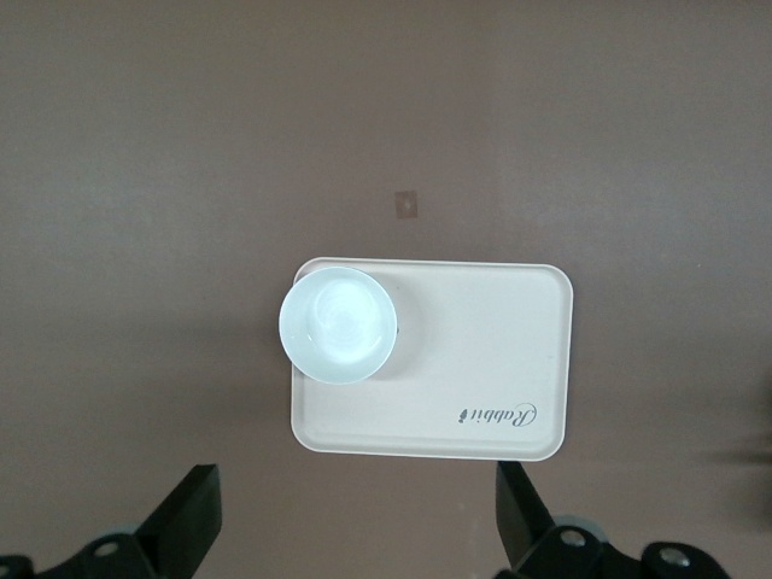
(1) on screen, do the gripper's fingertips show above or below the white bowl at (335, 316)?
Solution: below
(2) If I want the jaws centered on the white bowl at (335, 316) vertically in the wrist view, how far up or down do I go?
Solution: up by 0.8 cm
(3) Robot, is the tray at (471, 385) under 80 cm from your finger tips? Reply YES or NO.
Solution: YES
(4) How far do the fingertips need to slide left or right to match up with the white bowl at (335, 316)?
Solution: left by 4.9 cm
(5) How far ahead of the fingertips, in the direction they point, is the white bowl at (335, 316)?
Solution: 34.5 cm
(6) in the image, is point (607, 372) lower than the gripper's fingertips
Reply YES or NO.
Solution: NO
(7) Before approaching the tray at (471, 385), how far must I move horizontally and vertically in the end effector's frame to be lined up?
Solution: right by 10.1 cm, down by 7.0 cm
